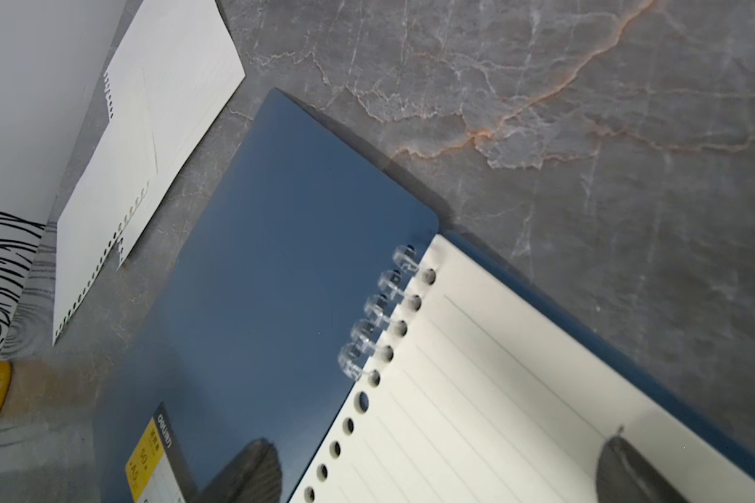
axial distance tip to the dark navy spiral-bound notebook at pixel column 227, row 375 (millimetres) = 81
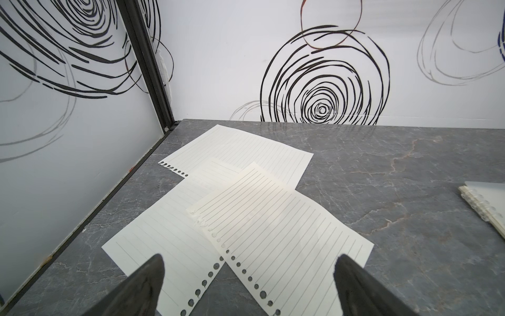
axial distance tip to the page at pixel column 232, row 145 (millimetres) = 290
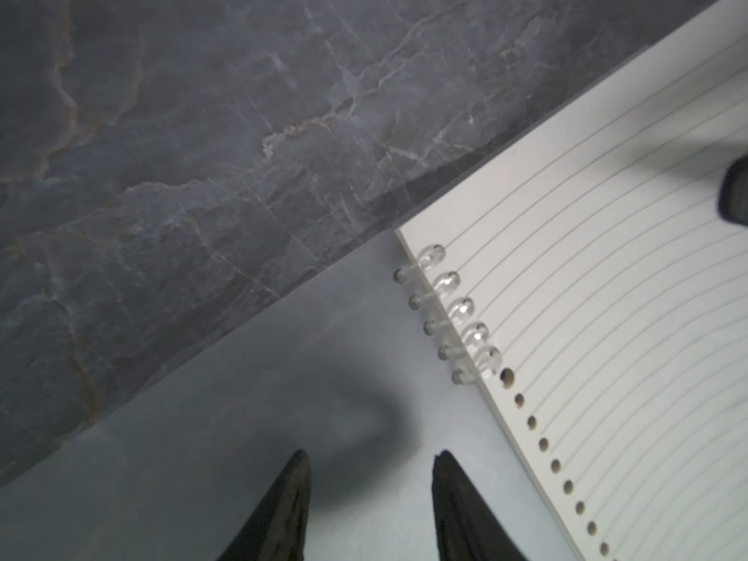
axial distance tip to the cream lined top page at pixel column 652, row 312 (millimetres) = 35
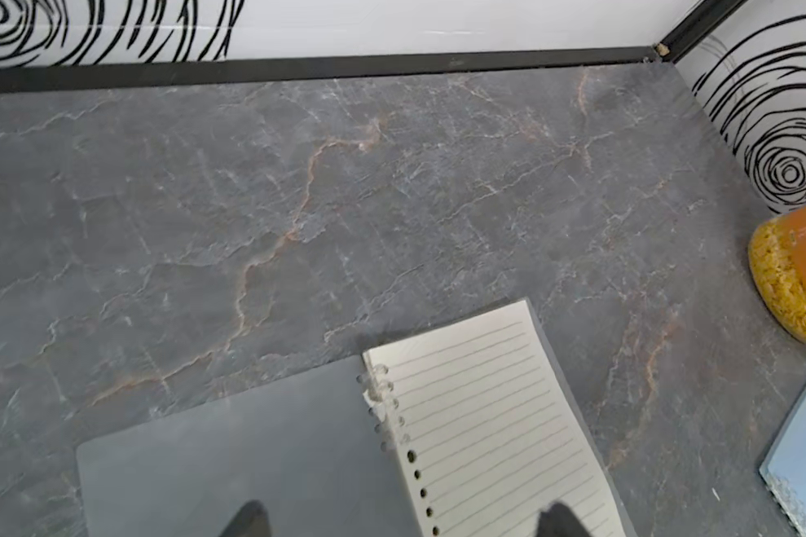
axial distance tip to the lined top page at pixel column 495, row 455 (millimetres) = 180
